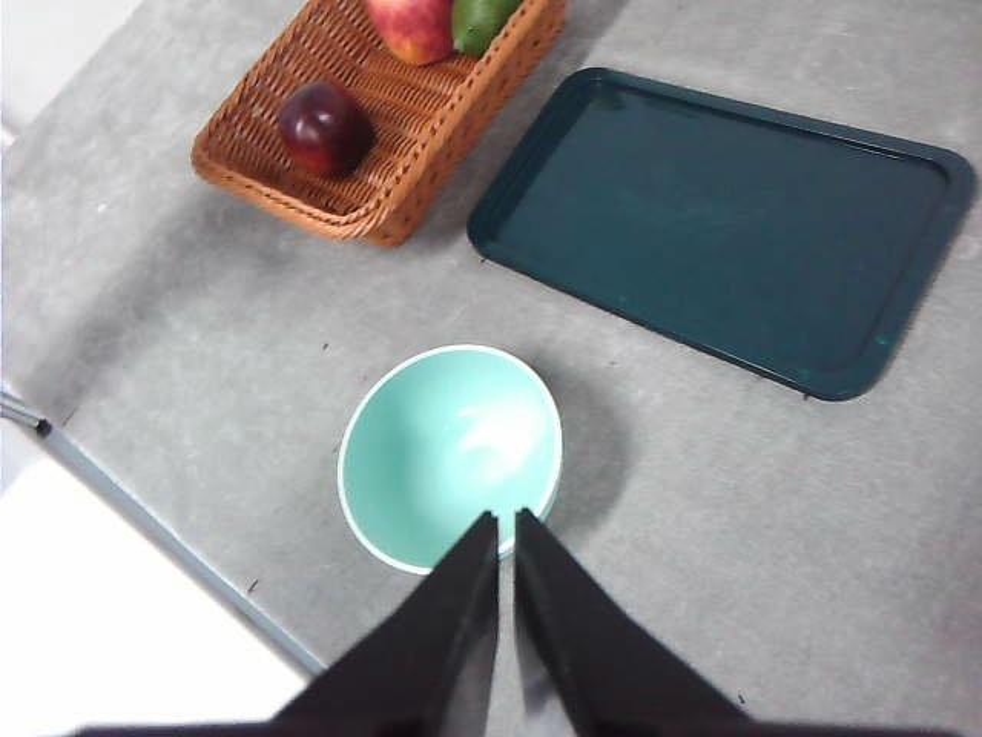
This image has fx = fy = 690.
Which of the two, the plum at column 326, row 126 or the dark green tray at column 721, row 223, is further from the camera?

the plum

